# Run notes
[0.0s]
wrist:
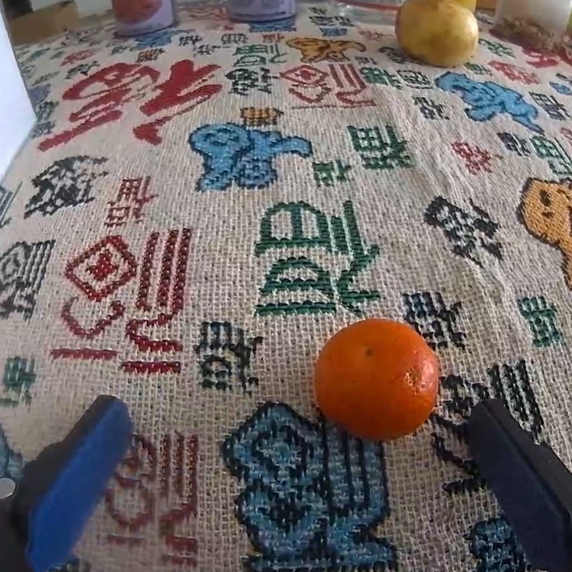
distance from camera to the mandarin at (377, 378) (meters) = 0.095
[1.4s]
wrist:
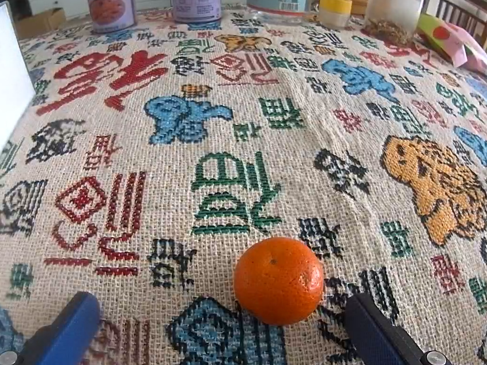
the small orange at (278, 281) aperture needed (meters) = 0.033
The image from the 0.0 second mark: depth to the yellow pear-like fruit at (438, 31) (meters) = 0.229
